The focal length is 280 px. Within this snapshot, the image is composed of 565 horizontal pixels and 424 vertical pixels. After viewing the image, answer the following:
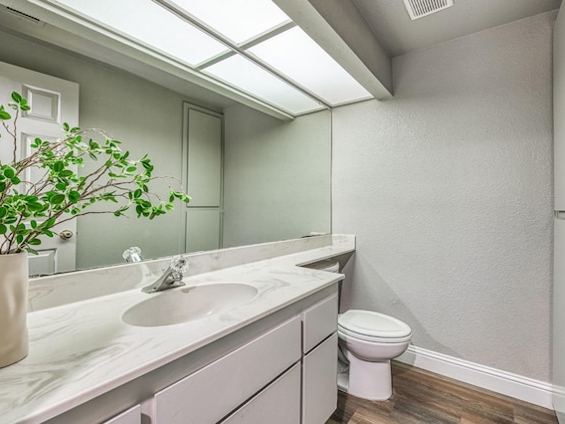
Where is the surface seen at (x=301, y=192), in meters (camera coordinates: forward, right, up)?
(2.31, 0.16, 0.16)

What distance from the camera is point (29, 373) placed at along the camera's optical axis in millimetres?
552

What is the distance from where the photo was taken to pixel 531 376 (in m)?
1.71

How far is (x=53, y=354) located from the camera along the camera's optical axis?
63 cm

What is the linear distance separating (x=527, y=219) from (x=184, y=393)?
2037mm

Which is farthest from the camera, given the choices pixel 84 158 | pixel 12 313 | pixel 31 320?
pixel 84 158

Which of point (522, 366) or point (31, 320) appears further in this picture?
point (522, 366)

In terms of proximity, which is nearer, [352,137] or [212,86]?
[212,86]

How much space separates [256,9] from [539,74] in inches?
66.4

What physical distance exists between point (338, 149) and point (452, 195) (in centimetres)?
91

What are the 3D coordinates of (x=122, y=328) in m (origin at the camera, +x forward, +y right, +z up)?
(0.77, -0.45, -0.33)

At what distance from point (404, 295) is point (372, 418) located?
33.8 inches

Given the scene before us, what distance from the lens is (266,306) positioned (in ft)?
3.18

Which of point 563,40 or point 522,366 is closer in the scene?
point 563,40

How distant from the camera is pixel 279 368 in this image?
3.29 ft

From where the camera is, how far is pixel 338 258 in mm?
2202

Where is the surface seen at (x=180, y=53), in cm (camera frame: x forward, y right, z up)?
(136, -51, 79)

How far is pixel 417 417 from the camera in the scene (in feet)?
5.04

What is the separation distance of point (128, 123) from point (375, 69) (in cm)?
153

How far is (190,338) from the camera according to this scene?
709 mm

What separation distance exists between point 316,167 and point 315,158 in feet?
0.25

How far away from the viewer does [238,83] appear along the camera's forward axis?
174 cm

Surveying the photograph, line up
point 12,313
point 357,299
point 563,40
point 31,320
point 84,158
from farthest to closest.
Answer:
point 357,299 > point 563,40 > point 84,158 > point 31,320 > point 12,313
